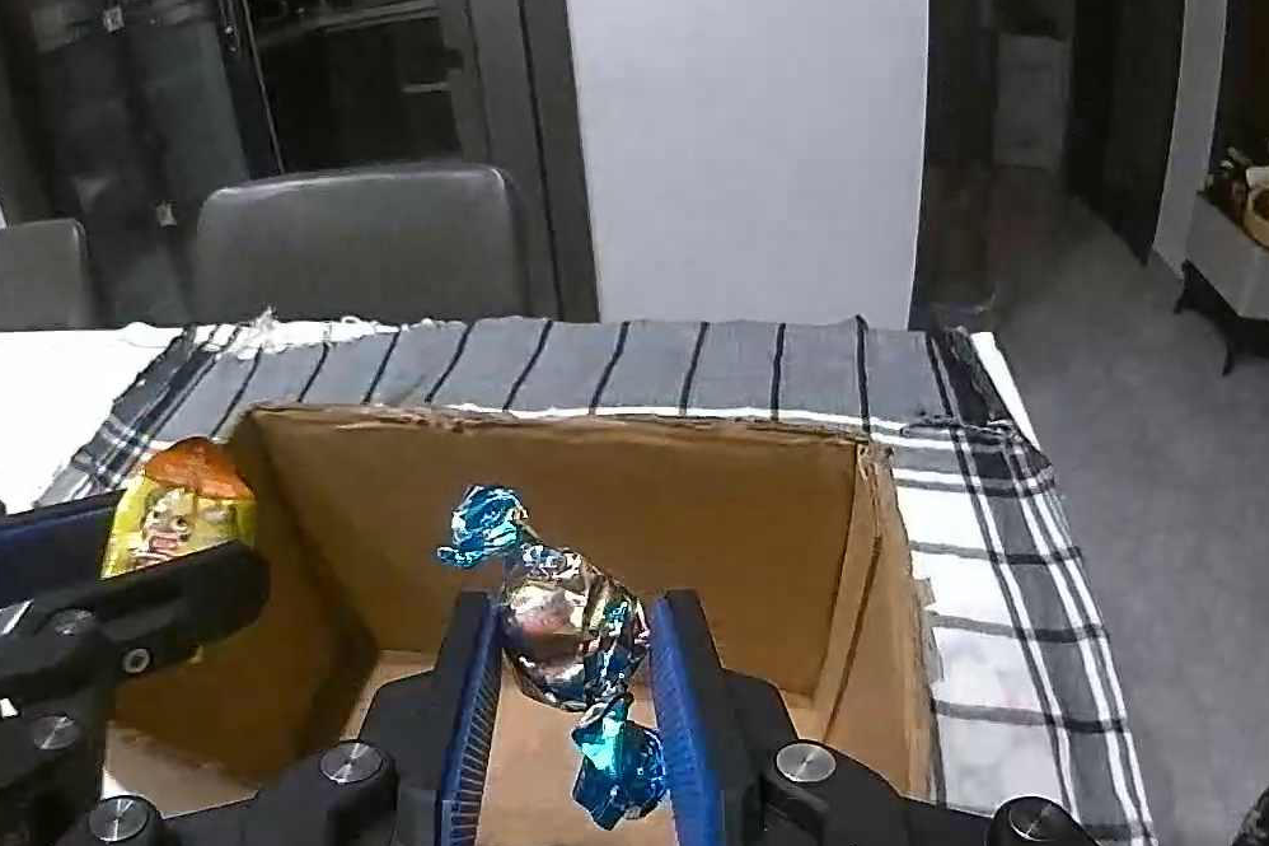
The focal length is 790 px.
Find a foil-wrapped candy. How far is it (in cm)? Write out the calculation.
Location: (574, 627)
Edges: (515, 675), (640, 604)
Size in the image = sqrt((640 - 515)**2 + (675 - 604)**2) = 144 px
Physical size ~ 2.3 cm
Distance = focal length * physical size / size in the image = 790 * 2.3 / 144 = 12.6 cm
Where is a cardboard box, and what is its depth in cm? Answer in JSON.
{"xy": [778, 524], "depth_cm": 26.4}
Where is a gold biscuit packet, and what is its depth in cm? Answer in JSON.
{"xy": [185, 501], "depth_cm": 15.0}
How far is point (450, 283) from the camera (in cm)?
68.4
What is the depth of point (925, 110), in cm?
115.3
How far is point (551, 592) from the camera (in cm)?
12.2
